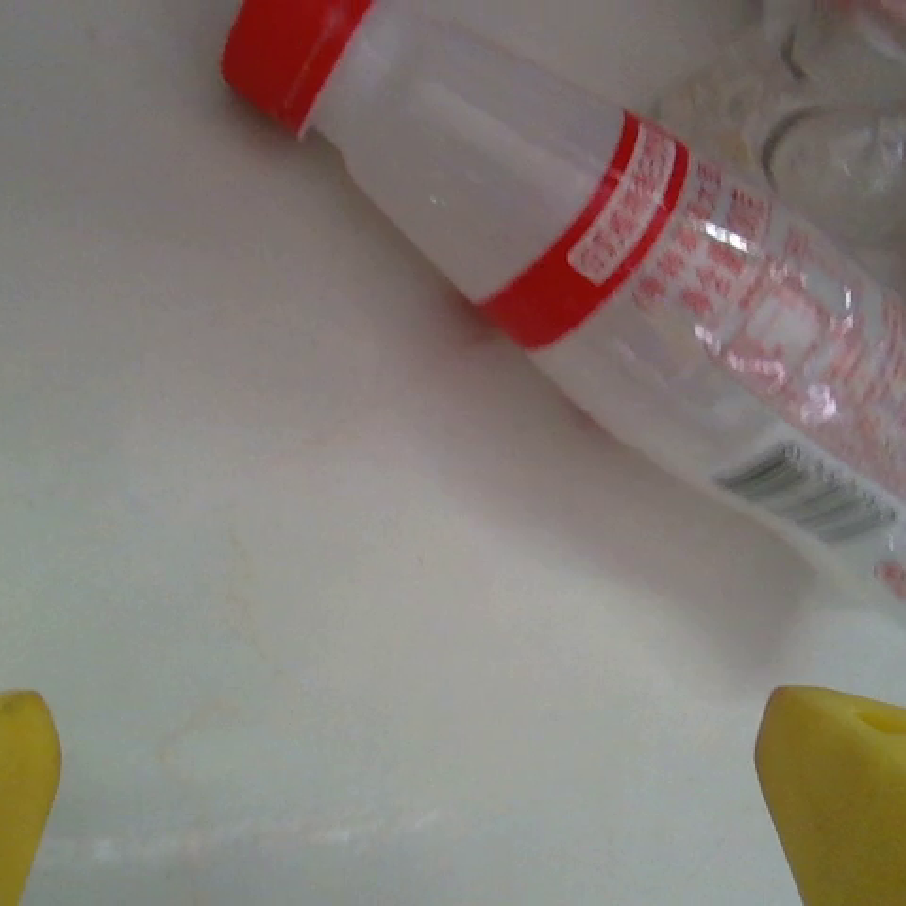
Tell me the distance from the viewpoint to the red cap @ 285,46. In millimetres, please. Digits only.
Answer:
117
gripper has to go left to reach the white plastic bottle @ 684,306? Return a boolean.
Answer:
False
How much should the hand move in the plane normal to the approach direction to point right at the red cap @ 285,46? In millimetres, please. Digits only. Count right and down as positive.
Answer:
[-19, -79]
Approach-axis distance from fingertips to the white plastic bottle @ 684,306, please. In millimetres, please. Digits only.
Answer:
55
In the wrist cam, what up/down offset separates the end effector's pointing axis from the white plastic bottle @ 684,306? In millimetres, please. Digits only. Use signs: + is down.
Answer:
-40
